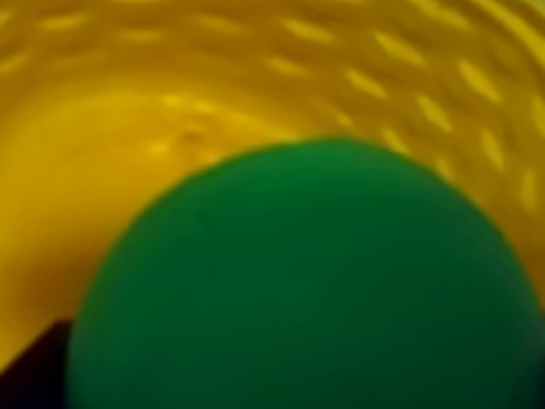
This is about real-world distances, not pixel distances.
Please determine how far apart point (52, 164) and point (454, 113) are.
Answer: Approximately 12 cm
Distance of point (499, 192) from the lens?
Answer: Approximately 22 cm
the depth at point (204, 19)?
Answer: Approximately 24 cm
